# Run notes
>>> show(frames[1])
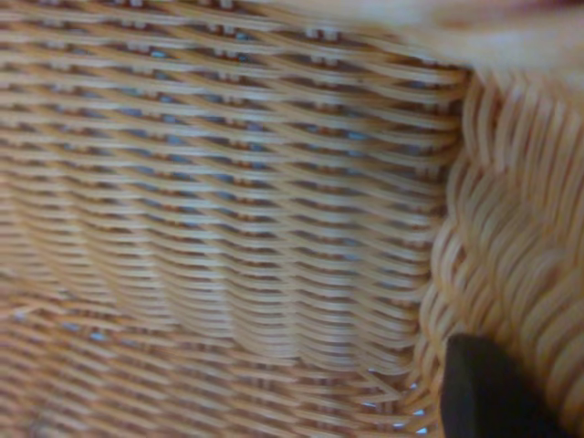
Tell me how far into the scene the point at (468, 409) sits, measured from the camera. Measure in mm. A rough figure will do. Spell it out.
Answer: Ninety-eight millimetres
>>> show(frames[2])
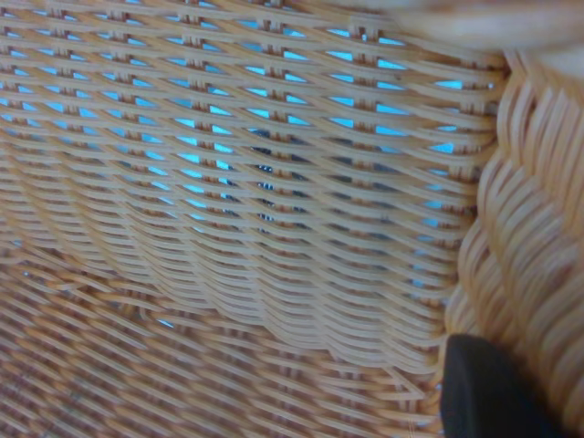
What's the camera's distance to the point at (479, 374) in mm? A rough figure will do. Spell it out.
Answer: One hundred three millimetres
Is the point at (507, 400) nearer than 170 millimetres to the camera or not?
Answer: Yes
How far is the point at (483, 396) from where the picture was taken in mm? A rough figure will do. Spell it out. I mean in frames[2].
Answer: Ninety-six millimetres
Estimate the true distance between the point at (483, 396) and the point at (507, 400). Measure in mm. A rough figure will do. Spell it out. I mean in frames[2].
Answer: Four millimetres
